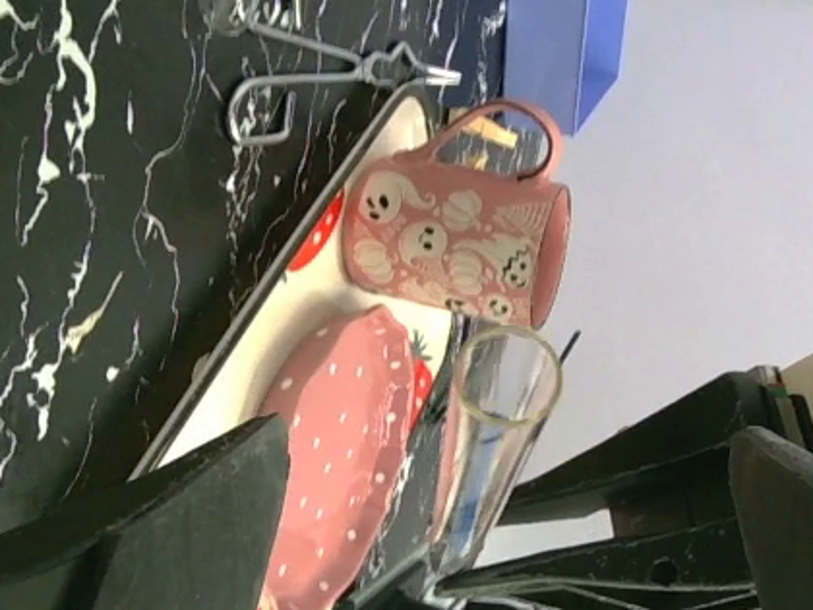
### Scanning the image from left to right, would you reach the metal scissors at pixel column 390, row 68 before or after the gripper?
before

### If the photo is rotated 90 degrees clockwise, which ends up farther left: the metal scissors at pixel column 390, row 68 or the pink mug at pixel column 467, row 239?
the pink mug

